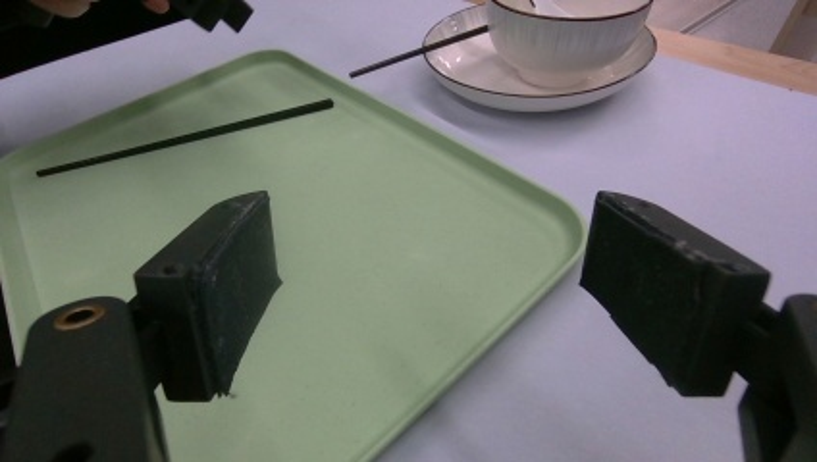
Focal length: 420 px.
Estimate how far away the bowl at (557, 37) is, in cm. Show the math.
True size ≈ 9.5 cm
Edge pixels: (494, 44), (632, 44)
Size in the image = 632 − 494 = 138 px
Distance = focal length × true size ÷ size in the image = 420 × 9.5 ÷ 138 = 28.9 cm
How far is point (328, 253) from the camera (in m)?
0.243
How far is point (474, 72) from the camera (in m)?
0.363
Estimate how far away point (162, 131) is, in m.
0.355
